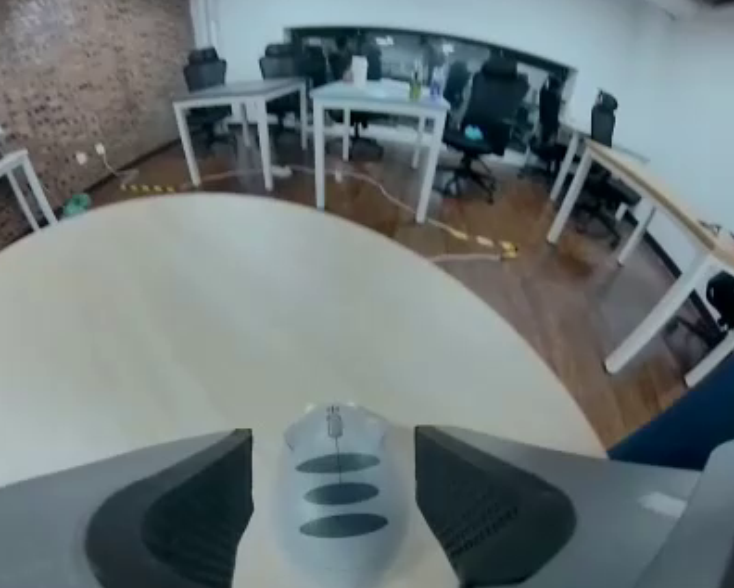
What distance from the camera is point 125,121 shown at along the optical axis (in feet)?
6.89

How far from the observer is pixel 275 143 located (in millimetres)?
2947

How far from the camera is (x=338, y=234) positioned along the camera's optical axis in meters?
0.34

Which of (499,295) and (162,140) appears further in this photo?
(162,140)

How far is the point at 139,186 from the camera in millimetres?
2073

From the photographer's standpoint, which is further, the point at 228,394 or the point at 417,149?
the point at 417,149

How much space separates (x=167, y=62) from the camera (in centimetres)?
232.8

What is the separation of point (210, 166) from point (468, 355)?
306.4 cm

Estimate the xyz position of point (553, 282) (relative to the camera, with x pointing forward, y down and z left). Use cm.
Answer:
(168.5, -7.3, -121.6)

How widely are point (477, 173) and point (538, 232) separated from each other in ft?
2.63

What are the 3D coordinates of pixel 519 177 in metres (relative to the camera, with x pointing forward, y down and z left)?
(2.956, -1.336, -1.788)

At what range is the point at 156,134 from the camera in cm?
260.1

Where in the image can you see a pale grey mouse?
[341,501]

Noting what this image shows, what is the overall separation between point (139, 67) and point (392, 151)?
310.6 centimetres

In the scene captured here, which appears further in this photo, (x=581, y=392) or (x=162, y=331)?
(x=581, y=392)

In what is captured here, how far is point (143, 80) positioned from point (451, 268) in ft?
12.53

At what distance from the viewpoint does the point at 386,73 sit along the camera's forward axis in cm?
293.8

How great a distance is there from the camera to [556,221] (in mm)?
1908
